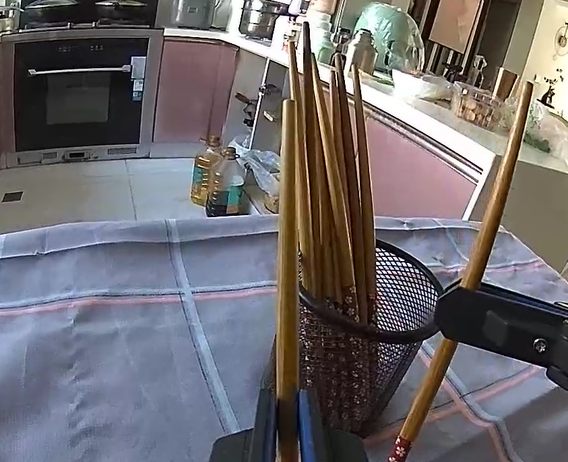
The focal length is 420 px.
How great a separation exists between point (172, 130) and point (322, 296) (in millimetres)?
2401

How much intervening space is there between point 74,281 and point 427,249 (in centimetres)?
37.1

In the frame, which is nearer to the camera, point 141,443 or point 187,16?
point 141,443

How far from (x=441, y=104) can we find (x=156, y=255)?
1061mm

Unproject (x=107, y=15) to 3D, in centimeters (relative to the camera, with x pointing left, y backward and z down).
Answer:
(99.9, -201.9, -128.3)

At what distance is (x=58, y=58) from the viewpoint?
6.225ft

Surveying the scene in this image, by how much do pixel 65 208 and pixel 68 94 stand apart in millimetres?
721

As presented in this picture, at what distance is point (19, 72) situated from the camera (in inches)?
71.89

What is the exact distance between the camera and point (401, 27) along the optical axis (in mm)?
1574

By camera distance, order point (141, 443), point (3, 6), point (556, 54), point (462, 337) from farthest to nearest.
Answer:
1. point (556, 54)
2. point (3, 6)
3. point (141, 443)
4. point (462, 337)

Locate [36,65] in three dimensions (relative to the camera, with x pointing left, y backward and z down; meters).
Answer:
(1.335, -1.855, -0.960)

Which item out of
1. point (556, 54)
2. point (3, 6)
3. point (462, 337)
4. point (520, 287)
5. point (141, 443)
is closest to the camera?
point (462, 337)

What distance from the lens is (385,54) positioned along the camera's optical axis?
63.34 inches

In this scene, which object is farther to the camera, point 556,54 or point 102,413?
point 556,54

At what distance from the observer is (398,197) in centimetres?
98.2

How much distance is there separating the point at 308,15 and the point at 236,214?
101.5cm

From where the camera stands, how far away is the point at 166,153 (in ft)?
8.110

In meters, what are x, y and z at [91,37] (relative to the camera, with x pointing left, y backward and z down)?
(1.029, -1.924, -1.096)

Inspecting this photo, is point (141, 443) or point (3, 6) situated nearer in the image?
point (141, 443)

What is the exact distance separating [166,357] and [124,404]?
48 millimetres

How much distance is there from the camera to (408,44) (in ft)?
5.267

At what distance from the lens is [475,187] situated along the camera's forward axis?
762 mm

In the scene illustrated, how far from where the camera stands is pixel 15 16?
1.898m
